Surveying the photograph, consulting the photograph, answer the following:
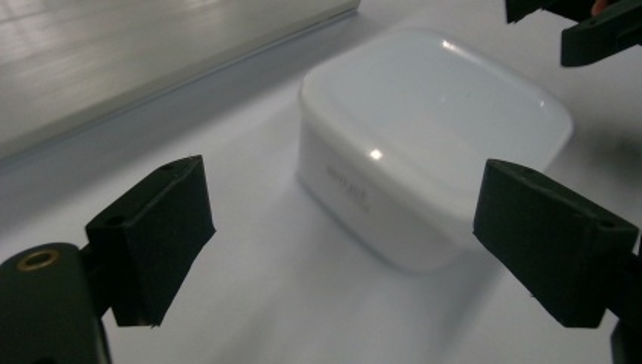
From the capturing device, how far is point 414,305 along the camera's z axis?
0.541 ft

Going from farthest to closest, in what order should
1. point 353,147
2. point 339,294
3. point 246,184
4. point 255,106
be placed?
point 255,106 > point 246,184 > point 339,294 > point 353,147

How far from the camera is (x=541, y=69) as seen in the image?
338mm

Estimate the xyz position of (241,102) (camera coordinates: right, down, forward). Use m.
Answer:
(-0.058, -0.058, 0.239)

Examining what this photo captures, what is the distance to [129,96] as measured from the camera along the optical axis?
0.684 feet

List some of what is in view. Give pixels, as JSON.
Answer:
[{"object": "box", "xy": [432, 143]}]

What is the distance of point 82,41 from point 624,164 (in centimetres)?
42.4

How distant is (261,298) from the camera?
0.156 metres

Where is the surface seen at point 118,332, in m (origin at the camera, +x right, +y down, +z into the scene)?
(-0.086, 0.064, 0.138)

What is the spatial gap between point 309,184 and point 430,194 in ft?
0.283

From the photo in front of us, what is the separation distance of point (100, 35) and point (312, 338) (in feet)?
0.837

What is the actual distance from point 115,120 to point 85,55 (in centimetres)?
5.7

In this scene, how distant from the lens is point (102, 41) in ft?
0.772

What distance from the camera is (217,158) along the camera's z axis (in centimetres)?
20.4

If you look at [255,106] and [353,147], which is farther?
[255,106]

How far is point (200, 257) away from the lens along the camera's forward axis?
164mm

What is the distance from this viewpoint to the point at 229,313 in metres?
0.150

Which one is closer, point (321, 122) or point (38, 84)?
point (321, 122)
